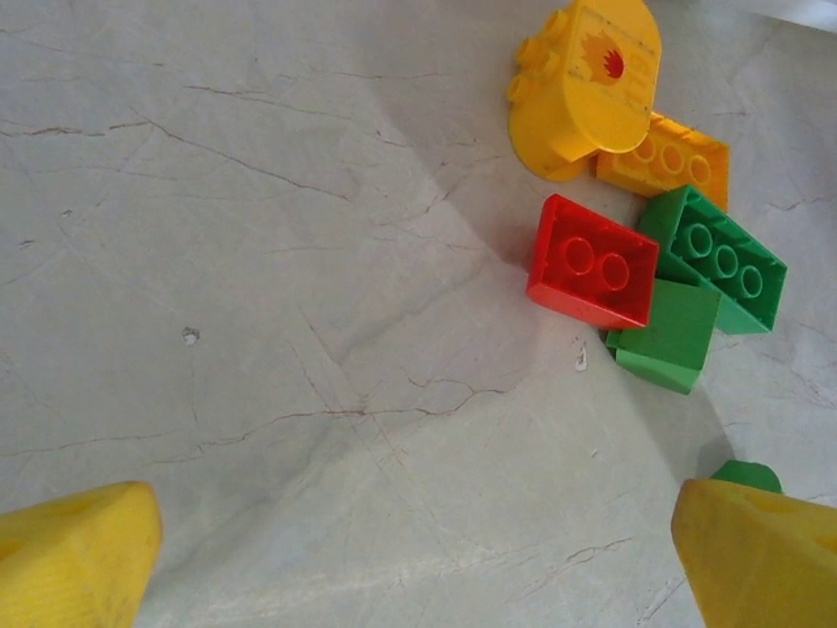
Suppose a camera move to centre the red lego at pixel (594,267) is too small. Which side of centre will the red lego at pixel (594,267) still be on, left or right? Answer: right
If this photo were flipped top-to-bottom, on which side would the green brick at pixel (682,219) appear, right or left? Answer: right
